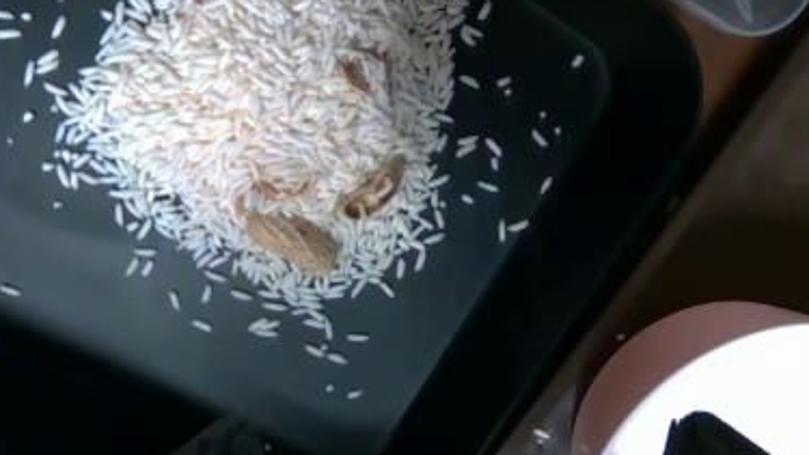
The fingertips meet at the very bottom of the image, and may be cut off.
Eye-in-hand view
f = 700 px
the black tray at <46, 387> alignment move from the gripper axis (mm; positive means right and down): (-122, 67)
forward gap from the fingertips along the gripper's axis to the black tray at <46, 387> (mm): 89
